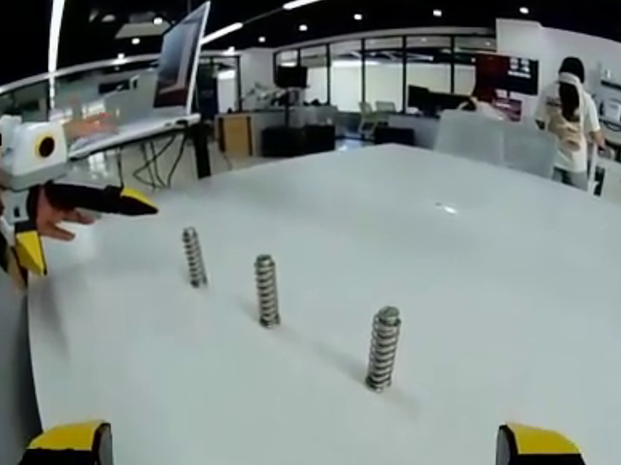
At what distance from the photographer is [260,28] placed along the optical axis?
220.95 inches

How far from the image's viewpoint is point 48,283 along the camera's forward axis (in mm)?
336

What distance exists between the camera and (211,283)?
12.93 inches

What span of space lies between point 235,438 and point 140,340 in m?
0.128

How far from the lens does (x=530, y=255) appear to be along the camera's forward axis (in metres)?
0.384

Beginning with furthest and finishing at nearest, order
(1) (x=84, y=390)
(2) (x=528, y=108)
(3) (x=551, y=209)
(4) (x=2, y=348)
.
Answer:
1. (2) (x=528, y=108)
2. (3) (x=551, y=209)
3. (4) (x=2, y=348)
4. (1) (x=84, y=390)

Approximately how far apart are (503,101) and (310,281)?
357.9cm

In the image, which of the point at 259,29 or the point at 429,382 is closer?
the point at 429,382

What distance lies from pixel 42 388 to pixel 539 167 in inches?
49.71

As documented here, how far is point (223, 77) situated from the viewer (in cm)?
583.0

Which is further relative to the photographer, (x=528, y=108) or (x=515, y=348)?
(x=528, y=108)

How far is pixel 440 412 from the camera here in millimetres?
175

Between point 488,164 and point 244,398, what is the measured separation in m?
1.127

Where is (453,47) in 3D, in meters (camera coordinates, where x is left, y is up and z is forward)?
(-2.337, 3.124, 4.661)

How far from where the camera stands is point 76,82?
14.687 ft

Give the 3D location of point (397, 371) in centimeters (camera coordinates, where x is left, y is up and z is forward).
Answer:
(-6.0, -9.2, 21.2)

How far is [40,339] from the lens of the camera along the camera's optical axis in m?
0.235

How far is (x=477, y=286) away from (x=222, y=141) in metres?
5.653

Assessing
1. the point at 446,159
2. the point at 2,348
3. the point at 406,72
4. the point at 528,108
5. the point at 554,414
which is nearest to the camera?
the point at 554,414

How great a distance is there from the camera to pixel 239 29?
18.075ft

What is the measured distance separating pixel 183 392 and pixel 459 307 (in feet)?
0.784

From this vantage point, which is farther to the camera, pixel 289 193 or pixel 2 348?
pixel 289 193

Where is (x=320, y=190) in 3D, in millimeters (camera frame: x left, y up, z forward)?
(-19, 82, 647)
